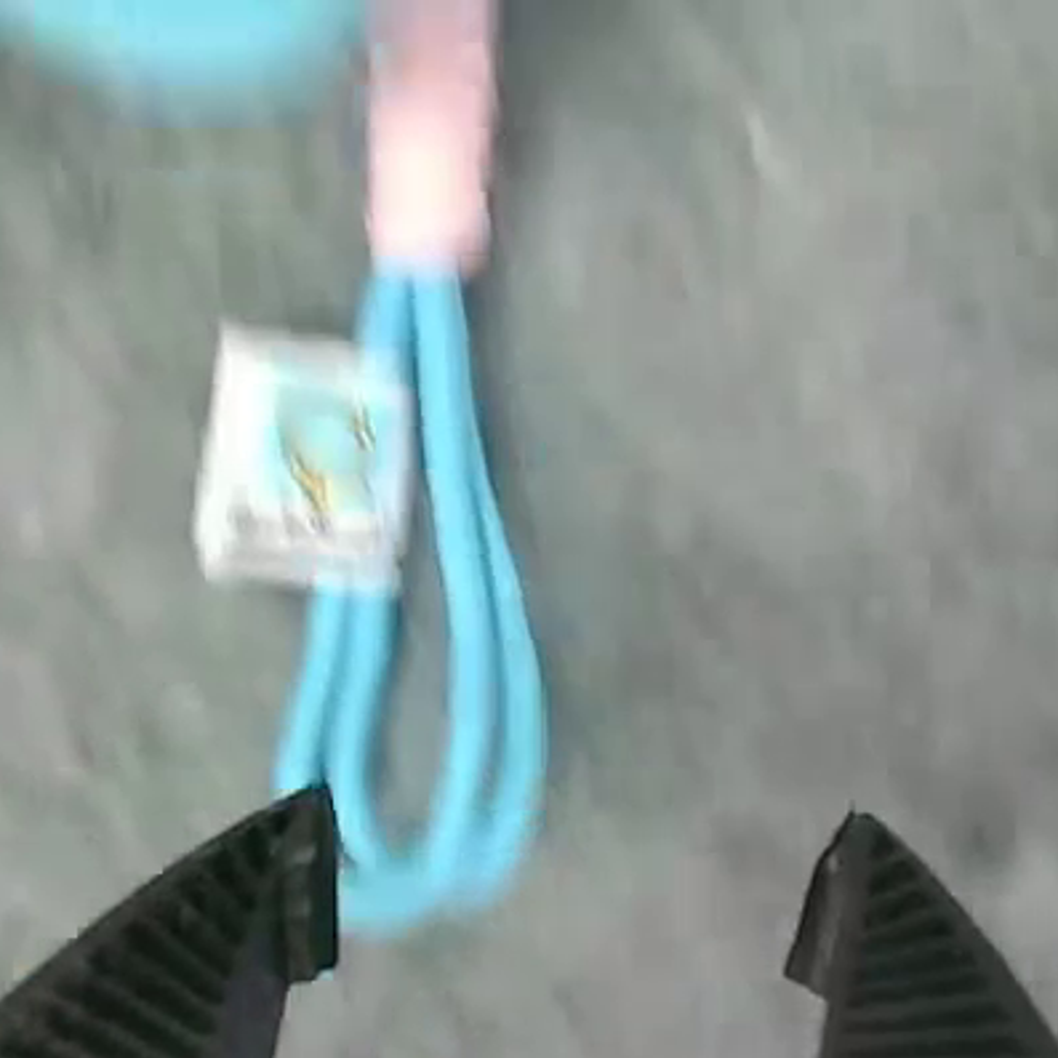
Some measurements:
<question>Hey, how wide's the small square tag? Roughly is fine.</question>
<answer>3 cm.</answer>
